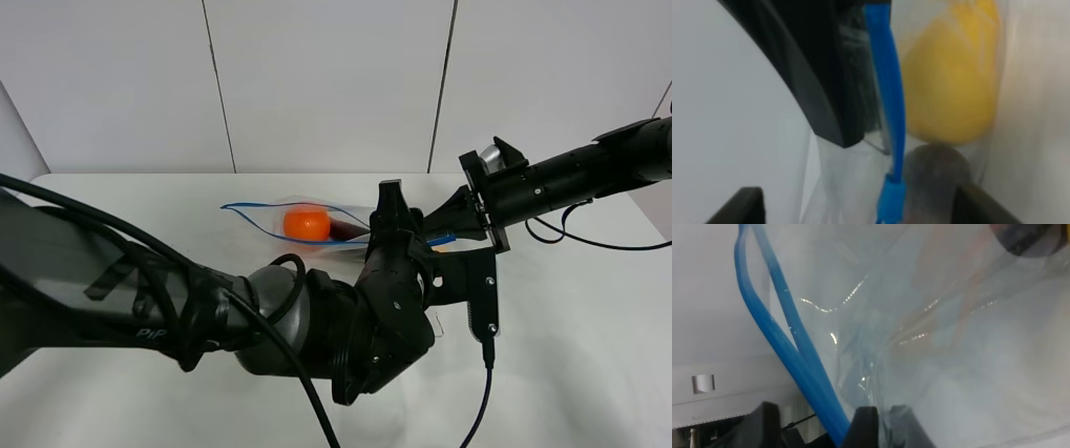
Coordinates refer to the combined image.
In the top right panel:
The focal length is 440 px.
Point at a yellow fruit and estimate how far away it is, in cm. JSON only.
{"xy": [953, 77], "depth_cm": 20.5}
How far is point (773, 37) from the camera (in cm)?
11.8
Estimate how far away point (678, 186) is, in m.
0.43
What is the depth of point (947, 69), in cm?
20.5
